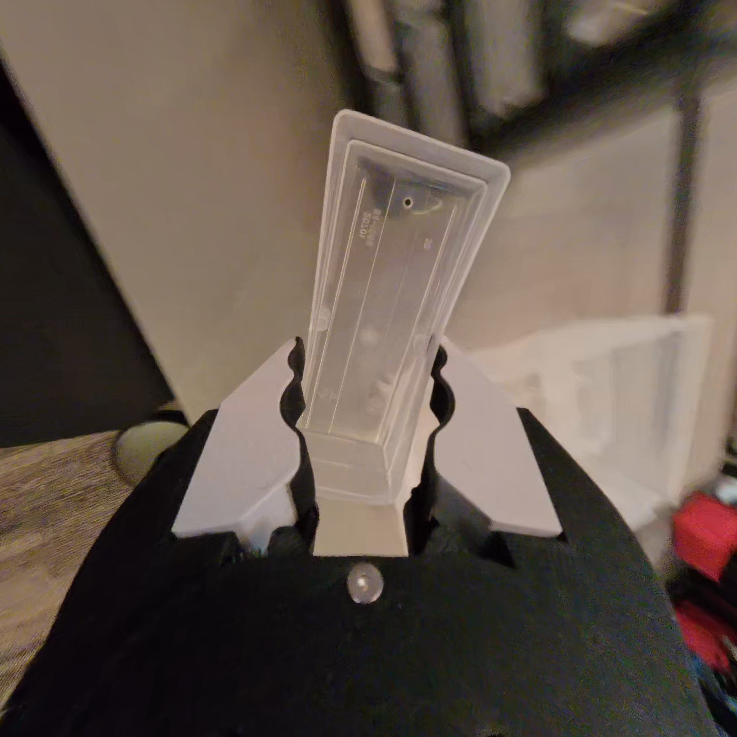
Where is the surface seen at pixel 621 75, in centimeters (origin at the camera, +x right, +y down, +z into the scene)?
(6.8, -7.9, 8.3)

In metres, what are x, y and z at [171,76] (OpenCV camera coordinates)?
(-0.126, -0.187, 0.198)

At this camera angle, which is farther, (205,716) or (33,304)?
(33,304)

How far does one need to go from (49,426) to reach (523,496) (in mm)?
380

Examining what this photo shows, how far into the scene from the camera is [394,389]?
164mm

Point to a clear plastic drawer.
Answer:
(395, 259)

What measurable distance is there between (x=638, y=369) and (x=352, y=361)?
1.266 feet

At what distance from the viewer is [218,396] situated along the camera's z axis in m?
0.25

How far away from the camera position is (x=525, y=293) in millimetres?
333

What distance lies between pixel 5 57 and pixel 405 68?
0.23m

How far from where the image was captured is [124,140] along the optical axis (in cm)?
19.8

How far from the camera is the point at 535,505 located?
6.5 cm

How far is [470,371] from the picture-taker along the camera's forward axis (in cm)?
10.8

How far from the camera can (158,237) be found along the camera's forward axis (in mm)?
216

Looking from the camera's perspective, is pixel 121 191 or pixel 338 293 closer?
pixel 338 293

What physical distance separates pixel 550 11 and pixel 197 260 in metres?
0.23

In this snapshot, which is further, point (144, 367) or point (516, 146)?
point (144, 367)

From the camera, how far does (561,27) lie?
0.09m
